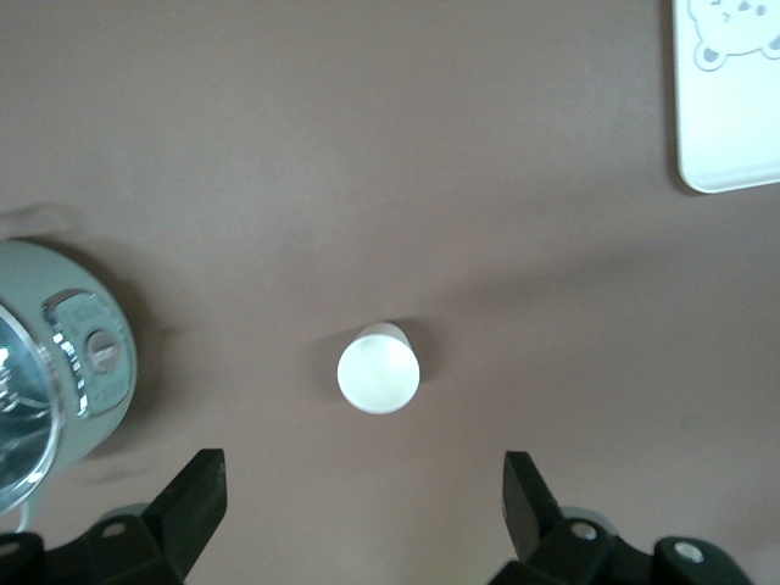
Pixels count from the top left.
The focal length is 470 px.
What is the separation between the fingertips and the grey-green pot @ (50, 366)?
Estimated at 36.1cm.
